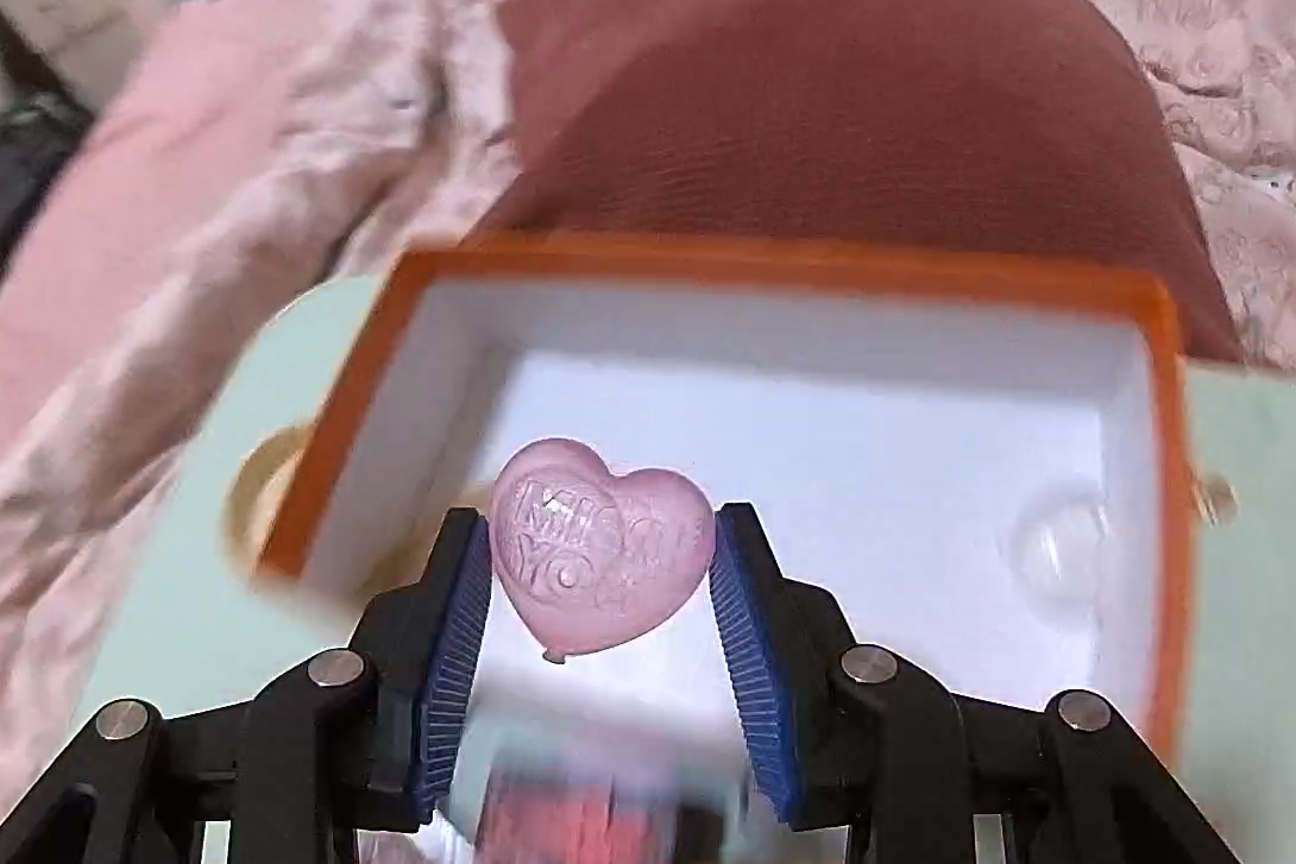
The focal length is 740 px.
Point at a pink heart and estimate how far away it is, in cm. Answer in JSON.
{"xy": [601, 547], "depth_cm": 11.1}
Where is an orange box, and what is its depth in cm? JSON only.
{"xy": [1171, 481], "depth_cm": 13.3}
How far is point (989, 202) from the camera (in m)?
0.213
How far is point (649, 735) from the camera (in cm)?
19.3
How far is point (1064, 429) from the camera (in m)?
0.200
